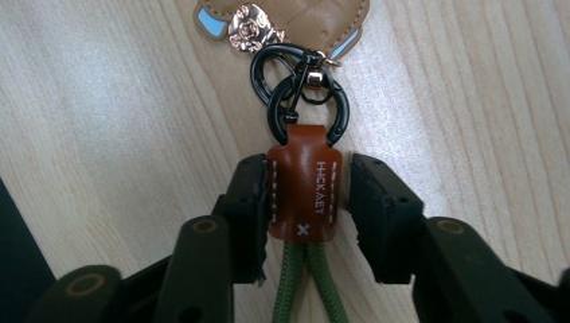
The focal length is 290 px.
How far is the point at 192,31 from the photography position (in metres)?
0.102

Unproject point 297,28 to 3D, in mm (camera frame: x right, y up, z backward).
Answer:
(4, 42, -94)

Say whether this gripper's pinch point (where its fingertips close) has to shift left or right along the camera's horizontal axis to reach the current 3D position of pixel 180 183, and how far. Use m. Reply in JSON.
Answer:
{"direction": "left", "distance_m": 0.048}

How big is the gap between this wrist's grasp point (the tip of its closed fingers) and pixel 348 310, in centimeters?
5.6

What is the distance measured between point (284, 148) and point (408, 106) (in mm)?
51

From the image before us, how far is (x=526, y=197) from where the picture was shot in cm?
10.9

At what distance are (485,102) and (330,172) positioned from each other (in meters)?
0.066

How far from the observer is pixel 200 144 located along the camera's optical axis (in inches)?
4.25

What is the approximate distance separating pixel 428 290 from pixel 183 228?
0.055 meters

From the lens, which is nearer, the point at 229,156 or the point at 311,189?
the point at 311,189

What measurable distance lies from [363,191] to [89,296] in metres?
0.065

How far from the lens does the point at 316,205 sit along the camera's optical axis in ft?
0.282

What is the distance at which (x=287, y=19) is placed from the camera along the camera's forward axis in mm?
93

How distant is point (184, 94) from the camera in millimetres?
105

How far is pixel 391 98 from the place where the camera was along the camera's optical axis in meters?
0.104

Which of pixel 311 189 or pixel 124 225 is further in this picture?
pixel 124 225

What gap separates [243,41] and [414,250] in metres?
0.081

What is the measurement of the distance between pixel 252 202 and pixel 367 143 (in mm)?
56

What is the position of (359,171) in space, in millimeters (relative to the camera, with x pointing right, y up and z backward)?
(22, -3, -84)

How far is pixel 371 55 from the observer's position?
102 mm

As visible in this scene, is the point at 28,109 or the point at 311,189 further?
the point at 28,109

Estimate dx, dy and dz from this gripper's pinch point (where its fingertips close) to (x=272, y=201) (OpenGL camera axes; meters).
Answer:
(-0.012, -0.005, 0.025)

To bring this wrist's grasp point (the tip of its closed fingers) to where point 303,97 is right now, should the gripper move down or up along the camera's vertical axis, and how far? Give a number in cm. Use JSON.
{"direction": "up", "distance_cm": 2.9}

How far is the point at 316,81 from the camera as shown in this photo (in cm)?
9.4

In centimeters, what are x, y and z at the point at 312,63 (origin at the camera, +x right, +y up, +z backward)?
(0.9, 3.1, -9.3)
